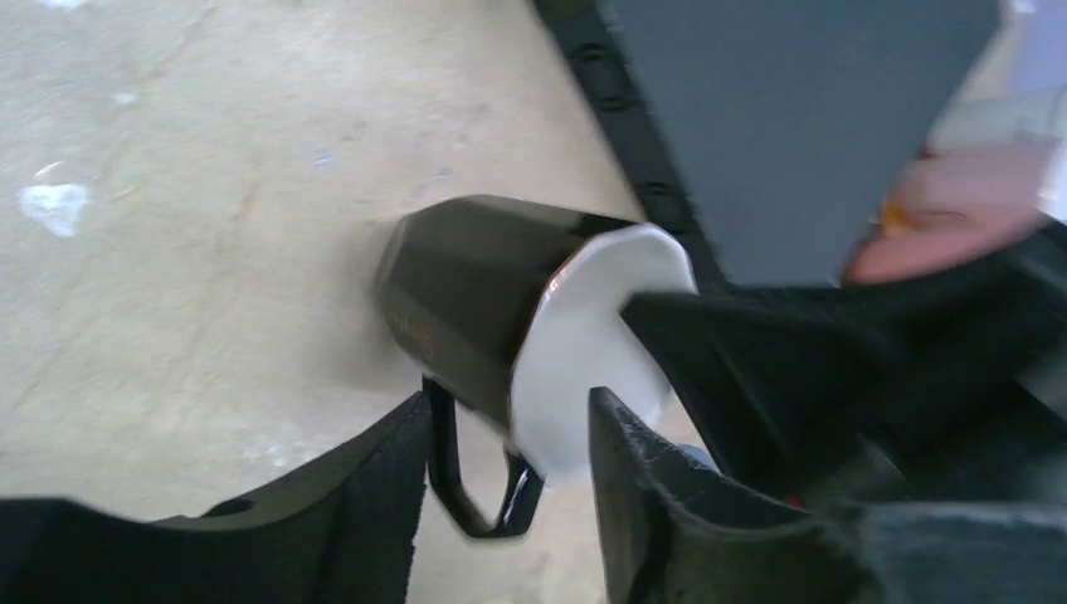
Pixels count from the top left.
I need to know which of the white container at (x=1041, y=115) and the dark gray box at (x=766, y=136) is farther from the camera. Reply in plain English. Comparing the white container at (x=1041, y=115) with the dark gray box at (x=766, y=136), the object at greater depth is the white container.
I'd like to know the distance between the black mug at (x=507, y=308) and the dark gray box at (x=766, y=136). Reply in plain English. Going straight from the black mug at (x=507, y=308) to the dark gray box at (x=766, y=136) covers 24 cm.
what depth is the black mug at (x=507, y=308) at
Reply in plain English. The camera is separated from the black mug at (x=507, y=308) by 15 cm.
